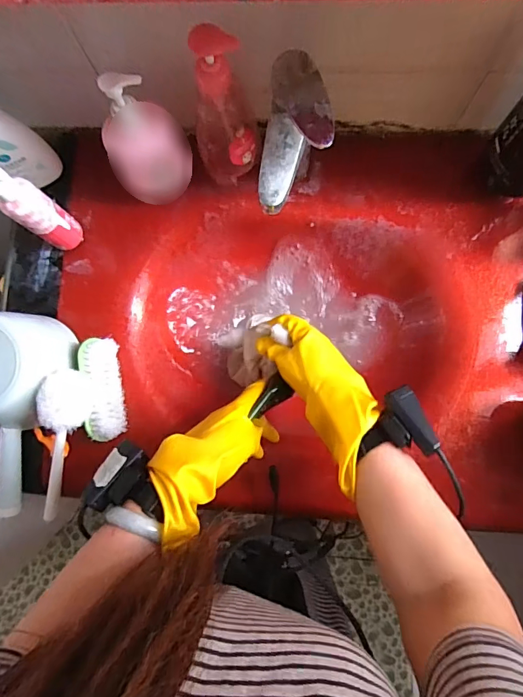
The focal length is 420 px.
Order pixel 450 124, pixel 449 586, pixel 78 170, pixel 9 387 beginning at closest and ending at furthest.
pixel 449 586
pixel 9 387
pixel 450 124
pixel 78 170

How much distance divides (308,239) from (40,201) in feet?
1.160

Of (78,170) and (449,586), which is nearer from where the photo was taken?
(449,586)

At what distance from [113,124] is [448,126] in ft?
1.407

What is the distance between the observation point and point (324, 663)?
9.76 inches

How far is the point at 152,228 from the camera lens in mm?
582

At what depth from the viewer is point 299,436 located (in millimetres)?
598

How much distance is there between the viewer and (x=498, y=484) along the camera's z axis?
1.691 ft

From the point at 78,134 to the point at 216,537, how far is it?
1.909 ft

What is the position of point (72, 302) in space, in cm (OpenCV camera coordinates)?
(-26.0, -6.4, 57.3)

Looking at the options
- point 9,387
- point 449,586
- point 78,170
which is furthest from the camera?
point 78,170

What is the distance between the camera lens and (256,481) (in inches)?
21.81

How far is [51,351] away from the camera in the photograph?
0.508 meters

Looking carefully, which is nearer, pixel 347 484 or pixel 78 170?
pixel 347 484

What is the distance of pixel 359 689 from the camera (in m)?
0.234

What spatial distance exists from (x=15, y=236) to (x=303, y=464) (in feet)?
1.695

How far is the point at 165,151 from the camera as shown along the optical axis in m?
0.487

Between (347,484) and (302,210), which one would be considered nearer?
(347,484)

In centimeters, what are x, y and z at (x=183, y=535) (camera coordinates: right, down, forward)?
(-7.2, 17.4, 38.8)

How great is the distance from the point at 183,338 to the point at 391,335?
1.015ft

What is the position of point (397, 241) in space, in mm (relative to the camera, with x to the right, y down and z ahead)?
(188, -148, 577)

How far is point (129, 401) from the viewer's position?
0.567 m

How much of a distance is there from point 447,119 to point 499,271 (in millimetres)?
208
